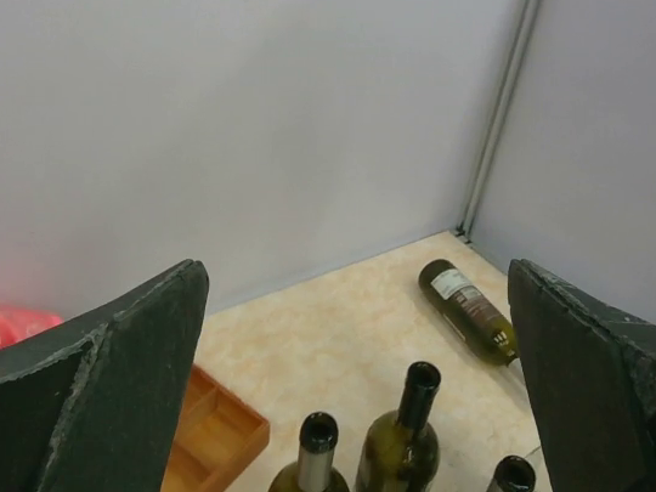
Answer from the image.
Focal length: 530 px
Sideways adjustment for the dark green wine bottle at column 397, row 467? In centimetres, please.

3.9 right

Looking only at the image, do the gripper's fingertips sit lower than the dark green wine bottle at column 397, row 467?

no

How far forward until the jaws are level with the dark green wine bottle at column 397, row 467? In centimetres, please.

4.1

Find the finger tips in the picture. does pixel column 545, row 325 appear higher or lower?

lower

